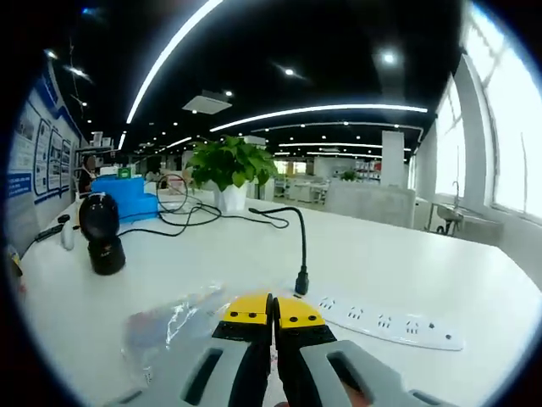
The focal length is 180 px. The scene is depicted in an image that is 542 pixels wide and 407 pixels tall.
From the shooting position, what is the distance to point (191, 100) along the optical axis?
3015 millimetres

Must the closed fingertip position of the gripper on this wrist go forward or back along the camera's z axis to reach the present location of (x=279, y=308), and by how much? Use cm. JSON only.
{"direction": "back", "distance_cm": 4.1}

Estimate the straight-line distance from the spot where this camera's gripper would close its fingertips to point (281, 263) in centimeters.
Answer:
20.8

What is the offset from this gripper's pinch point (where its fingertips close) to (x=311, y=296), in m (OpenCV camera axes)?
(0.031, 0.068, 0.105)

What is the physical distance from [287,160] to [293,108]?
1.567 meters

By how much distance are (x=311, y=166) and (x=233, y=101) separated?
2.704 m

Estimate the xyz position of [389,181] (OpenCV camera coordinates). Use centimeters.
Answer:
(289.6, -76.3, 418.4)

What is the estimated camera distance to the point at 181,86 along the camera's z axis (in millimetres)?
2669

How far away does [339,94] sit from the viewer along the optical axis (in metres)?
3.004

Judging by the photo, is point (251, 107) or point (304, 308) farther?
point (251, 107)

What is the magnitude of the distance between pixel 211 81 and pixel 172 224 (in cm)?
354.9

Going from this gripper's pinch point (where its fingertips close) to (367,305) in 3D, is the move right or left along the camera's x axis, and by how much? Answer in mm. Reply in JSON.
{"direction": "right", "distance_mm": 110}

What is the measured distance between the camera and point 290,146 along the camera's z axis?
5.139 m

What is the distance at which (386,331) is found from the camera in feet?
0.496

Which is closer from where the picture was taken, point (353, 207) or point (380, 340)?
point (380, 340)

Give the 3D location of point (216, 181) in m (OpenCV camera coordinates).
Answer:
(-0.246, -0.107, 0.643)

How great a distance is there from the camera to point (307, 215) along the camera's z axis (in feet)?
2.393

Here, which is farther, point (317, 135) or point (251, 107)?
point (317, 135)

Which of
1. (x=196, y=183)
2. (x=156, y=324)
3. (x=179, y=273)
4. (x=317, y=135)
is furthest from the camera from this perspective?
(x=317, y=135)

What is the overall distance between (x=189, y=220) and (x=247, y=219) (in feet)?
0.667

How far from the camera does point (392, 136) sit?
4023 millimetres

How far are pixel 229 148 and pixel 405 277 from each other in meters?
0.625

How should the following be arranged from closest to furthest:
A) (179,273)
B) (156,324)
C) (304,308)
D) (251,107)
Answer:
1. (304,308)
2. (156,324)
3. (179,273)
4. (251,107)

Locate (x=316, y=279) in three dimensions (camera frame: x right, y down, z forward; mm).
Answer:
(58, 116, 279)

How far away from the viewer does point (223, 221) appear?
22.53 inches

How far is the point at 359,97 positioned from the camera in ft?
9.608
